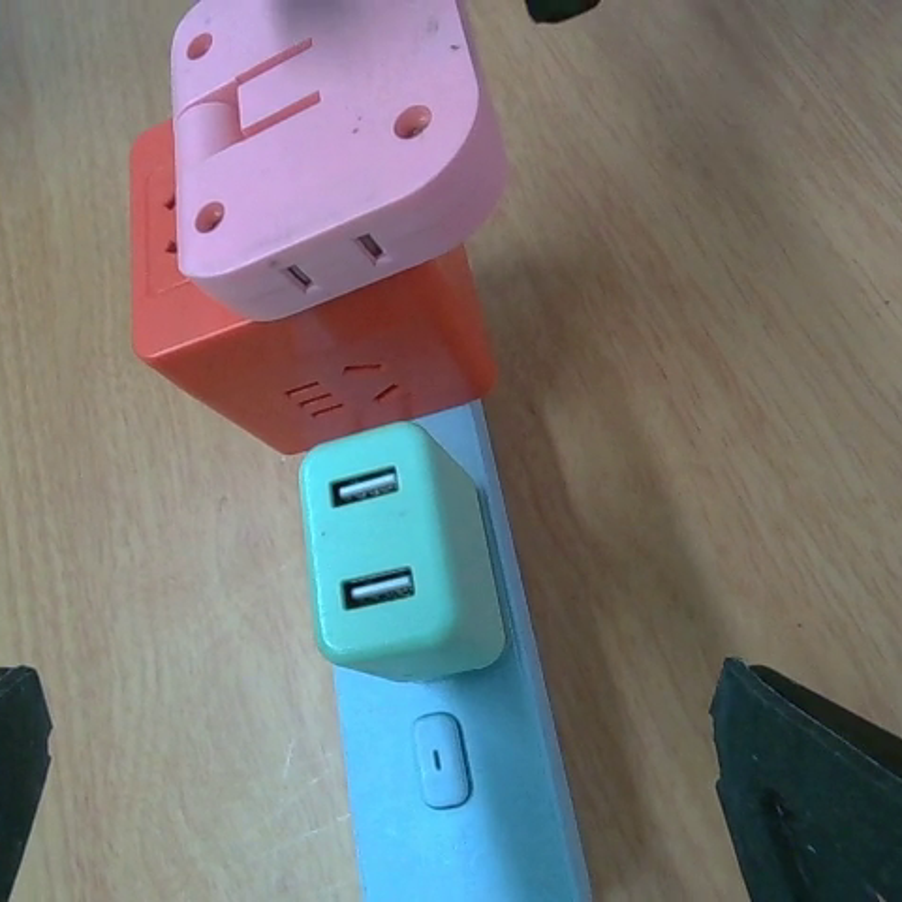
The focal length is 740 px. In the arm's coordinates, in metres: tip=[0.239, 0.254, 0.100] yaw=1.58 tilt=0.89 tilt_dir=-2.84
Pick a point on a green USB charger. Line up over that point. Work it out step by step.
Green USB charger: pixel (397, 564)
Going straight down, the gripper lands at: (481, 722)
Error right in the image: about -0.003 m
Error up in the image: about 0.023 m
Image right, in the arm's axes = (cos(yaw), sin(yaw)) = (cos(1.58), sin(1.58)) = (-0.009, 1.000)
Image up, in the arm's axes = (-sin(yaw), cos(yaw)) = (-1.000, -0.009)
Move = error right * image right + error up * image up = -0.003 * (-0.009, 1.000) + 0.023 * (-1.000, -0.009) = (-0.023, -0.003) m
Goal = tip + move = (0.239, 0.254) + (-0.023, -0.003) = (0.216, 0.251) m
Distance to move = sqrt((-0.023)^2 + (-0.003)^2) = 0.023 m
Already lined up (within 0.02 m)? 0.023 >= 0.02, so no
